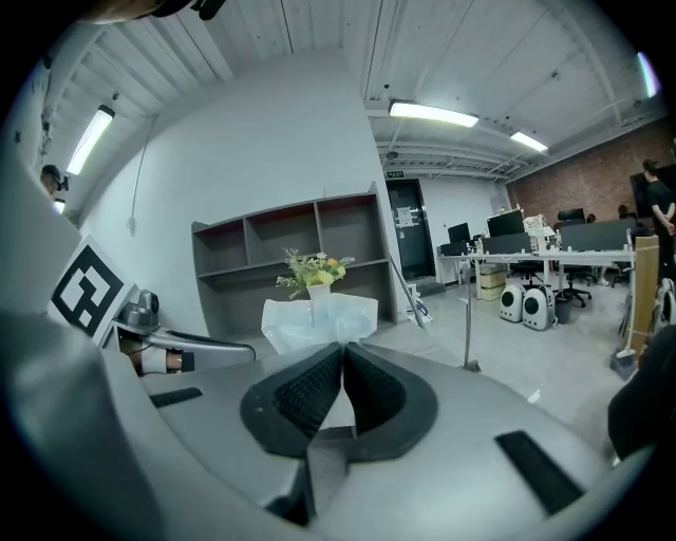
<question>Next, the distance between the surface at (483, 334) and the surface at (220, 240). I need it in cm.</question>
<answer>243.6 centimetres.</answer>
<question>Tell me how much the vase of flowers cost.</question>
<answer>I can't tell its cost from the photo.</answer>
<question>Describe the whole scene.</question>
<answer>A grey gripper with black jaws fills the foreground, and a bunch of yellow and white flowers with green leaves stands beyond it in front of a mostly empty grey shelf unit. A black and white square marker is on the left. On the right is an office with desks, monitors, a brick wall and a person in dark clothes, under bright ceiling lights.</answer>
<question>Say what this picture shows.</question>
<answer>A fisheye view past a gripper's closed black jaws shows a vase of flowers in front of a grey shelf unit, with an office area to the right.</answer>
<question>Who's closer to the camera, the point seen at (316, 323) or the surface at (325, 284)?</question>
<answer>The point seen at (316, 323).</answer>
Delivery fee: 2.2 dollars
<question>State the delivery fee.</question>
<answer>The delivery fee is 2.2 dollars.</answer>
